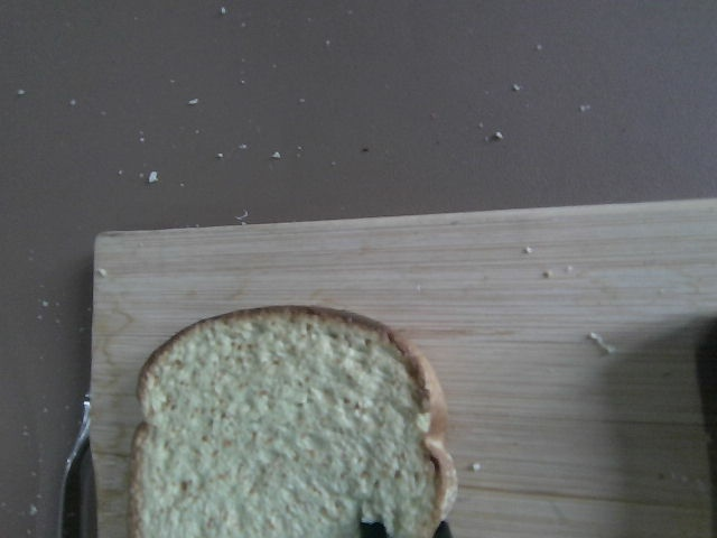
Need depth of the spot at (86, 263) from the camera.
=> I'd say 23.2 centimetres.
Tell me how far into the scene the spot at (690, 381) sits, measured from the camera.
=> It's roughly 14.8 centimetres from the lens.
How far away from the viewer does the spot at (651, 472) sit?
=> Its depth is about 14.9 centimetres.
How far does the camera sit from the spot at (40, 490)?
=> It's roughly 22.9 centimetres from the lens.
